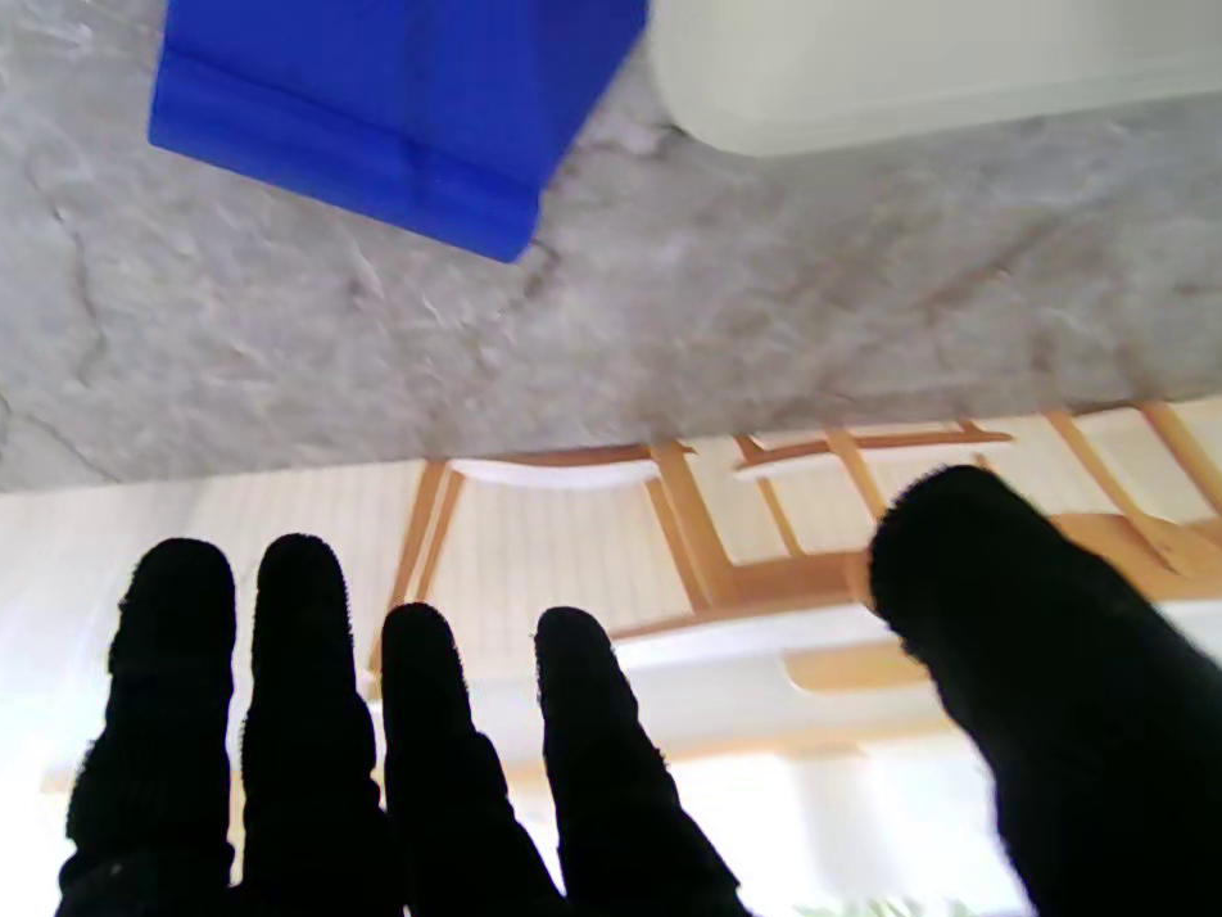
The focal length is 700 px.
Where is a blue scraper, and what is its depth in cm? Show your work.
Pixel: (398, 102)
Opposite edges: (149, 131), (580, 131)
Apparent size = 580 − 149 = 431 px
Real size ≈ 11.8 cm
Depth = focal length × real size ÷ apparent size = 700 × 11.8 ÷ 431 = 19.2 cm
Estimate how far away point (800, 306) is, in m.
0.303
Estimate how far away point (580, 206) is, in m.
0.246
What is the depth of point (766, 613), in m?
0.338
